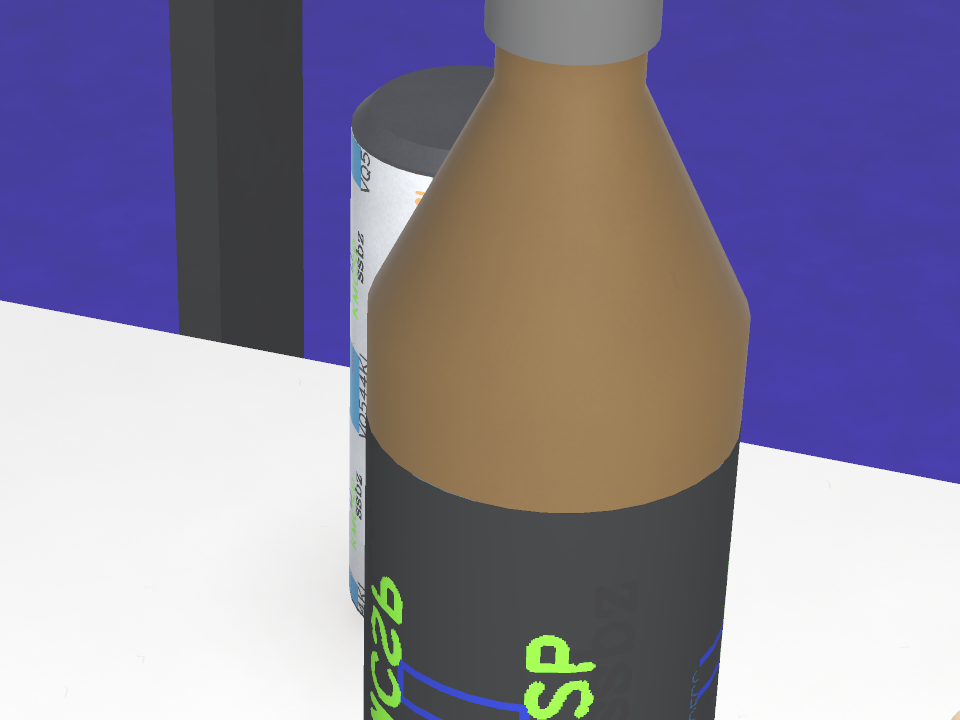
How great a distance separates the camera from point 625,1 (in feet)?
1.45

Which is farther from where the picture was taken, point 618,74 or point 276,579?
point 276,579

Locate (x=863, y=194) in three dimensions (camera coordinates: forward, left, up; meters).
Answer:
(2.597, -0.369, 0.159)

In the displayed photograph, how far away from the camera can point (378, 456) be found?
1.592 feet

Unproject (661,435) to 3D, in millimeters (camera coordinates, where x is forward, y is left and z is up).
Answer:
(464, -31, -13)

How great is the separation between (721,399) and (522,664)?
60mm

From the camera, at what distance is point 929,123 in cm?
274.0

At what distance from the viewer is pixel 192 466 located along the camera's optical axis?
71.8 cm

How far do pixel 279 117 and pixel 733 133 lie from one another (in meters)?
0.98

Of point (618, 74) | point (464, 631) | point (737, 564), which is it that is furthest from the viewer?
point (737, 564)

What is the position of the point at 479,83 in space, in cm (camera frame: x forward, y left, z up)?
(61.2, 0.0, 6.3)

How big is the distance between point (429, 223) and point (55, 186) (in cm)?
213.7

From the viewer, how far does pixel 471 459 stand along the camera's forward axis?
1.526 feet

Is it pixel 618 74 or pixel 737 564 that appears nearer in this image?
pixel 618 74

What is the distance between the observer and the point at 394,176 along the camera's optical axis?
1.923 feet

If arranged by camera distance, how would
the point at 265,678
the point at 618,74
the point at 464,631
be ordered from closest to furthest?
the point at 618,74 < the point at 464,631 < the point at 265,678

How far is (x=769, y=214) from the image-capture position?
2.56 m

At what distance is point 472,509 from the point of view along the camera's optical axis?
470mm

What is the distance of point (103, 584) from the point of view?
67.0cm

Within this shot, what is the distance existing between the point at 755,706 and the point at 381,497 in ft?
0.58

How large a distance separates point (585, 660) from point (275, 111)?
1.34m

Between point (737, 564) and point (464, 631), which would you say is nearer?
point (464, 631)

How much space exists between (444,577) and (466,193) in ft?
0.23
